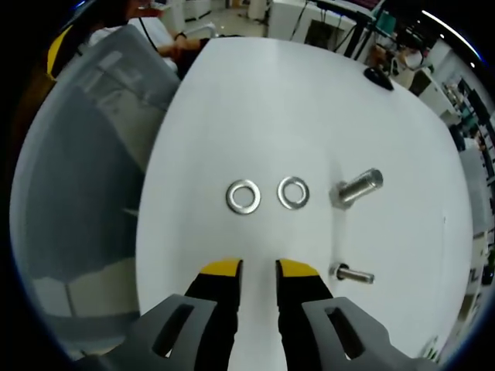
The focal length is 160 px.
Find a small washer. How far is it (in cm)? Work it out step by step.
Location: (243, 183)
Edge pixels: (243, 179), (243, 214)
Size in pixels = 214 - 179 = 35 px
Physical size ~ 3.7 cm
Depth = focal length * physical size / size in pixels = 160 * 3.7 / 35 = 16.9 cm
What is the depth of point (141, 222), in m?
0.155
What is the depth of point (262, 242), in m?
0.156
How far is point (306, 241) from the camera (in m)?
0.157
